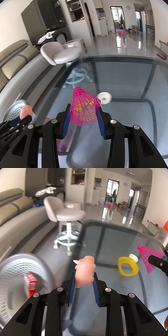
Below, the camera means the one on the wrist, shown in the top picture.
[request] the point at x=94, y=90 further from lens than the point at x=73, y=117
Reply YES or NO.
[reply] YES
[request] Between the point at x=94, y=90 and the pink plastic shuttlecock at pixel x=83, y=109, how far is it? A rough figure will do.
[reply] Around 19 centimeters.
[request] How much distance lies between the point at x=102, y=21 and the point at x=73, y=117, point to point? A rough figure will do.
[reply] Just about 409 centimeters.
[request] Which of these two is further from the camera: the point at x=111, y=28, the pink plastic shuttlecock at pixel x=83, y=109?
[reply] I think the point at x=111, y=28.
